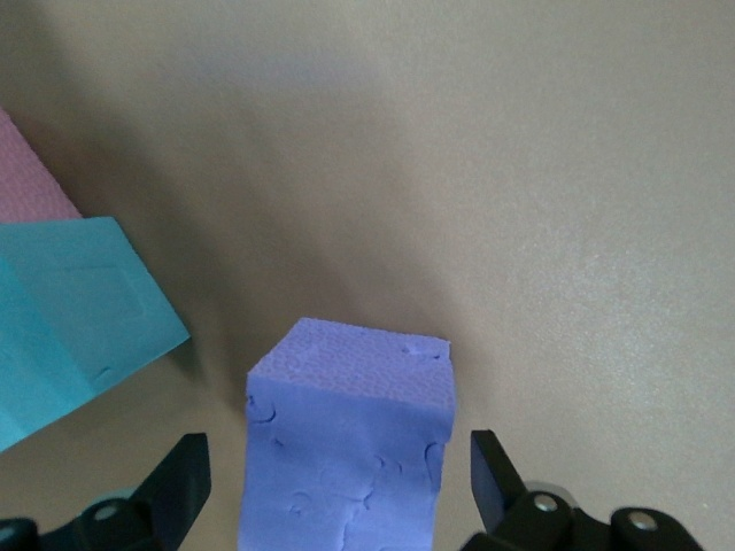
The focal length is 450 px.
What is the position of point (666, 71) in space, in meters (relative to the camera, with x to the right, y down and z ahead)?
(0.102, -0.071, 0.151)

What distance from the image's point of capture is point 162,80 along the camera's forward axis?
174 mm

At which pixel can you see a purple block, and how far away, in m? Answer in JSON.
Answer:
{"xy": [346, 454], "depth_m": 0.127}

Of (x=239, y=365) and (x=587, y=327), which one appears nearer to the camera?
(x=587, y=327)

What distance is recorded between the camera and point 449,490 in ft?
0.619

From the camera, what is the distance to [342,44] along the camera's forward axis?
163mm

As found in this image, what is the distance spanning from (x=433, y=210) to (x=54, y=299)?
0.132 meters

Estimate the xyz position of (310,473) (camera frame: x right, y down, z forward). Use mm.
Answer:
(-17, 57, 129)

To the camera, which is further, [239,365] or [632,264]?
[239,365]

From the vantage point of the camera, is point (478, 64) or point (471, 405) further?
point (471, 405)

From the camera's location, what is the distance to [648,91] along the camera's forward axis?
0.501 feet

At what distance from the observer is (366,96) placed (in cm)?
16.5

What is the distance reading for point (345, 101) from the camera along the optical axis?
0.166m

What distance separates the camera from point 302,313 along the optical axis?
0.182 meters

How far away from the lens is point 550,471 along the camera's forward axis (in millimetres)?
181

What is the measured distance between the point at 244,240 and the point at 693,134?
0.557 ft

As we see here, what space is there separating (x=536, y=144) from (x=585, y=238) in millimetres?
39

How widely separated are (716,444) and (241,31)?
24.2cm
